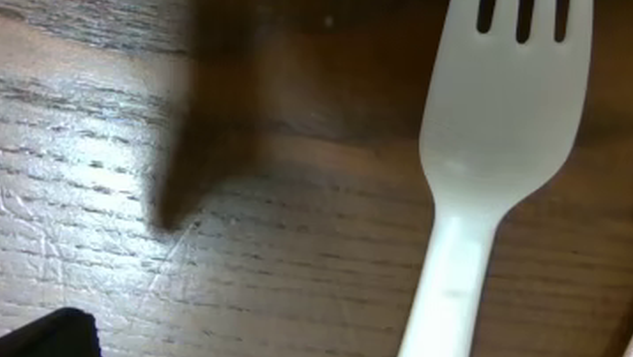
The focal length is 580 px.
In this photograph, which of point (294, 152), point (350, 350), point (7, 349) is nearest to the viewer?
point (7, 349)

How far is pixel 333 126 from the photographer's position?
10.5 cm

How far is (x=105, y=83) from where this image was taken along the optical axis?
0.103m

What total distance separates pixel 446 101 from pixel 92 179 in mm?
68

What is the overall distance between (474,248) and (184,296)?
2.39 inches

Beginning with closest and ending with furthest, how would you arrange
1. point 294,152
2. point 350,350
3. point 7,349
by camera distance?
point 7,349, point 294,152, point 350,350

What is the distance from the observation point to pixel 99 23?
0.098 metres

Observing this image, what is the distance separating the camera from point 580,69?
8.7 cm

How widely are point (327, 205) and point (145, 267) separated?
0.131ft

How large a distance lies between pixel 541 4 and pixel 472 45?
0.041 feet

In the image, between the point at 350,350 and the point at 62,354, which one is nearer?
the point at 62,354

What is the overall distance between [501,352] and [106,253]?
0.288ft

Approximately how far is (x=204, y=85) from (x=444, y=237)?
0.173 feet

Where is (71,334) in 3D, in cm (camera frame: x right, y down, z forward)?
(-3.9, 2.5, 9.6)

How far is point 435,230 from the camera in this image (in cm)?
11.0

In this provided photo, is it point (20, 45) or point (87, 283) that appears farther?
point (87, 283)

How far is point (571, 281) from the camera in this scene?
119mm

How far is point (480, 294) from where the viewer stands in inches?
4.68

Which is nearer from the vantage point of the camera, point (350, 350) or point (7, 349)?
point (7, 349)

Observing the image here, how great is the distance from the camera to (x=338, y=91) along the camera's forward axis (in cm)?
10.2

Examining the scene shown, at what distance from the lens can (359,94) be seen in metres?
0.102

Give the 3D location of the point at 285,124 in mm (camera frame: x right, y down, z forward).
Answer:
(-5, -10, 105)

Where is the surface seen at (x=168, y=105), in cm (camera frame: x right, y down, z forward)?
(-2.6, -1.3, 10.5)
